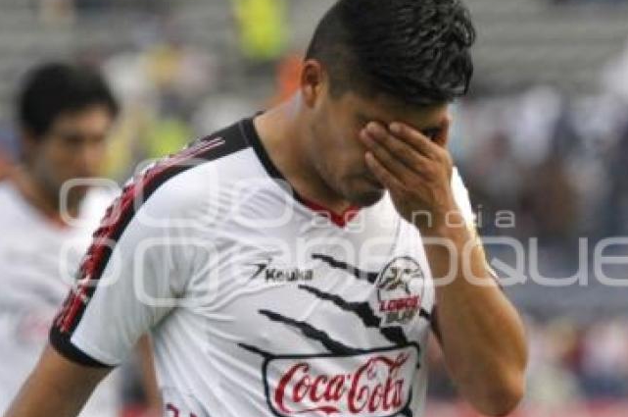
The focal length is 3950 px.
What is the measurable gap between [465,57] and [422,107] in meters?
0.12

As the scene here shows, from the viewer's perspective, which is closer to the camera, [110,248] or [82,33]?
[110,248]

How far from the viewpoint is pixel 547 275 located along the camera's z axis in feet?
105

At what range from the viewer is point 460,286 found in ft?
24.0

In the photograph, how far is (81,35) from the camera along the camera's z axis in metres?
42.4

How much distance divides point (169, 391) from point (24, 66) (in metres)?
35.0

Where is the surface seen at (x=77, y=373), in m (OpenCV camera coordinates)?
(-0.46, 0.32, 7.72)

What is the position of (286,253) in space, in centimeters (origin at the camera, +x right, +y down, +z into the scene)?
(-5, 9, 766)

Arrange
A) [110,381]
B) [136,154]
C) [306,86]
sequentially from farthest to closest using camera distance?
1. [136,154]
2. [110,381]
3. [306,86]

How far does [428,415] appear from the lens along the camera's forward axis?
3205 centimetres

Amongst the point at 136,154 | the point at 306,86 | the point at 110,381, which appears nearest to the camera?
the point at 306,86

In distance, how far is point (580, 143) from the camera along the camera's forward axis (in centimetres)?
3487

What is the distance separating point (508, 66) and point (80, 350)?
3400 cm

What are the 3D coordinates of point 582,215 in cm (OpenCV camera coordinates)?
(227, 6, 3336)

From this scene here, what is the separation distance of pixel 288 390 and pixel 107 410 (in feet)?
17.3

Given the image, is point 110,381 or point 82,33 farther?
point 82,33

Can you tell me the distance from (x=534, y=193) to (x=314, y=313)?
2559 centimetres

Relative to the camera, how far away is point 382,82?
23.2ft

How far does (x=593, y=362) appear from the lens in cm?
3201

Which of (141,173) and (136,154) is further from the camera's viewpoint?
(136,154)

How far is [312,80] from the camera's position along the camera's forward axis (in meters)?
7.46

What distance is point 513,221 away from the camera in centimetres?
3185

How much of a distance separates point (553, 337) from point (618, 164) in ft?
10.1
